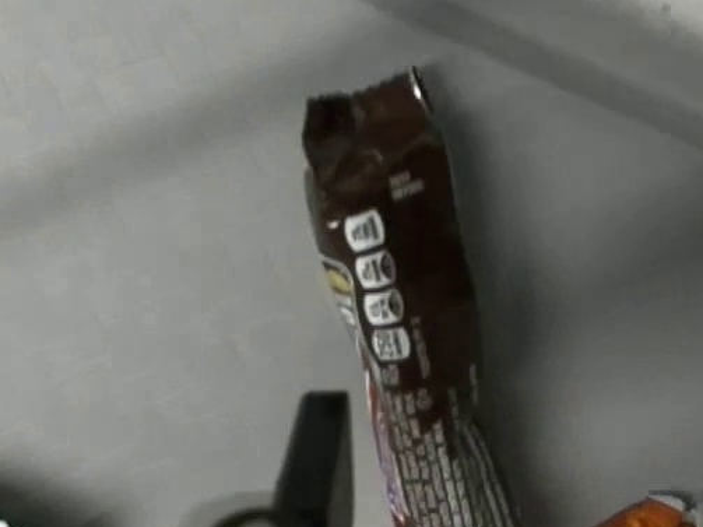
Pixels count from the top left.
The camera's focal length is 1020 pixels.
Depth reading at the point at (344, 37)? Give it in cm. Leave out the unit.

22.4

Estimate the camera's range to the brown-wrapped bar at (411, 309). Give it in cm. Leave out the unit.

22.8

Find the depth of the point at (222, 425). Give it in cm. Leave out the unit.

25.7

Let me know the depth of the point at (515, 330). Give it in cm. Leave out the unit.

25.5

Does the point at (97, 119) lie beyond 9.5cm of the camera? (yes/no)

Yes

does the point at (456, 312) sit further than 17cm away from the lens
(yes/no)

Yes

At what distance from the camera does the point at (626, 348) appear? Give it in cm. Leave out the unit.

26.0

